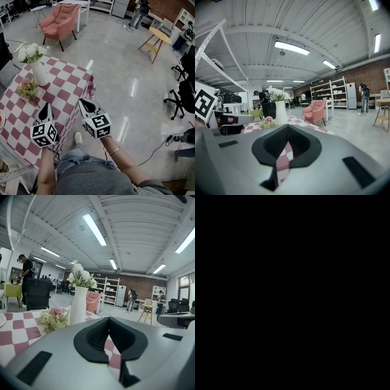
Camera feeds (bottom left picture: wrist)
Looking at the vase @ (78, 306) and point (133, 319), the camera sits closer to the vase @ (78, 306).
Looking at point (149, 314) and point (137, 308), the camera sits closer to point (149, 314).
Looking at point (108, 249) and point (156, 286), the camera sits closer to point (108, 249).
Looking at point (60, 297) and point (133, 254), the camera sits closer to point (133, 254).
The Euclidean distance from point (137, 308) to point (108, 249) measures 4.30 m.
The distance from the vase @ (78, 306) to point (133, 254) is 3.18 m.
